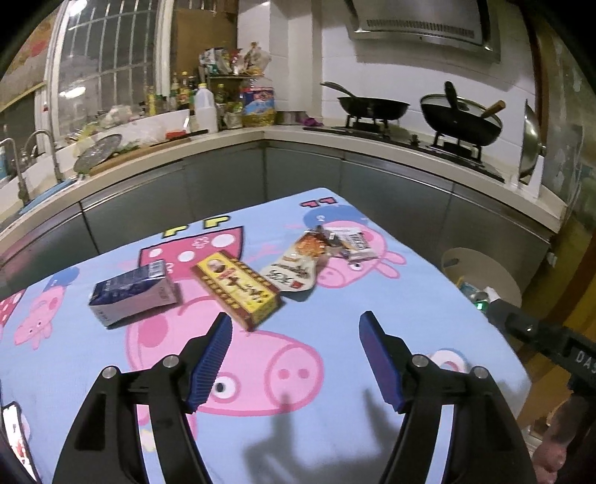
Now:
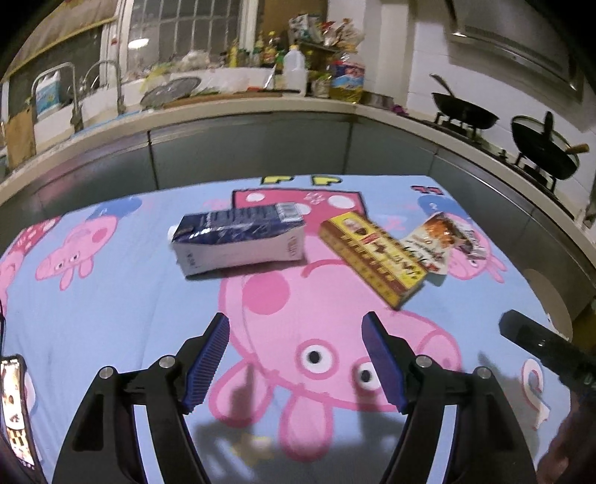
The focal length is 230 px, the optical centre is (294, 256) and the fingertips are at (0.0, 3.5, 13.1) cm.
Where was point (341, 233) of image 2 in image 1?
[203, 274]
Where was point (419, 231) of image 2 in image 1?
[290, 251]
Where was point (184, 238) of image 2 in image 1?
[94, 302]
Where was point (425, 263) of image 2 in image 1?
[288, 282]
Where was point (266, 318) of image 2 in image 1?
[153, 349]
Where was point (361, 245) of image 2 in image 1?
[216, 282]
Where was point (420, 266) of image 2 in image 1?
[270, 289]
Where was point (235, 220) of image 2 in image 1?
[122, 283]
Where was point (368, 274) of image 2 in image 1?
[223, 305]
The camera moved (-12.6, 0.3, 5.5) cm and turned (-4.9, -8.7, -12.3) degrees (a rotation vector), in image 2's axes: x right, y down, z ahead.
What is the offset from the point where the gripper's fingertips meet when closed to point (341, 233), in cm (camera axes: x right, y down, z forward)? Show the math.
Match in image 1: (203, 274)
Lens distortion: too large to triangulate
Depth by eye ≈ 24.4 cm
Right of the camera = (x - centre x) · depth / focal length = (341 - 294) · 24.4 / 230 = 5.0 cm
Down from the camera = (y - centre y) · depth / focal length = (233 - 256) · 24.4 / 230 = -2.4 cm
From the fingertips = (right, down, depth) - fingertips = (5.0, -2.4, 24.4) - (0.0, 3.5, 13.1) = (5.0, -5.9, 11.3) cm
Would the fingertips close on that exact spot? no
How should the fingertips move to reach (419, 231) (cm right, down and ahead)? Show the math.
Match in image 1: (290, 251)
Lens distortion: too large to triangulate
Depth by eye ≈ 28.8 cm
Right of the camera ≈ 17.6 cm
Down from the camera ≈ -3.6 cm
From the fingertips = (right, down, depth) - fingertips = (17.6, -3.6, 28.8) - (0.0, 3.5, 13.1) = (17.6, -7.1, 15.7) cm
Would the fingertips close on that exact spot? no
